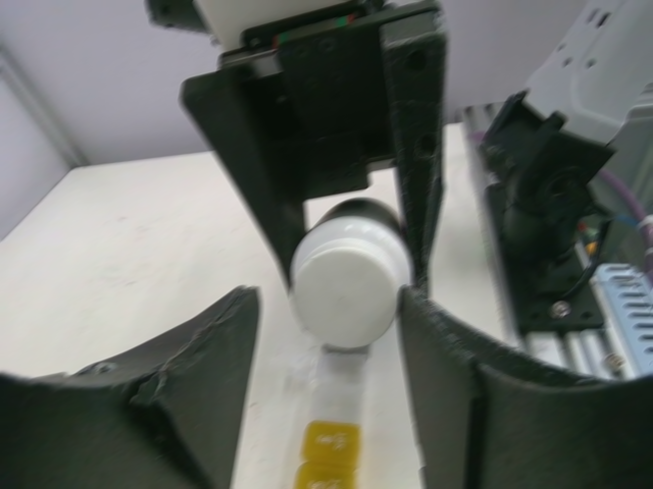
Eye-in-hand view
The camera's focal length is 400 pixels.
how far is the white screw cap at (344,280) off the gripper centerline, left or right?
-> 0.6 cm to the right
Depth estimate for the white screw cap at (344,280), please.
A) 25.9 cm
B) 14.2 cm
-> B
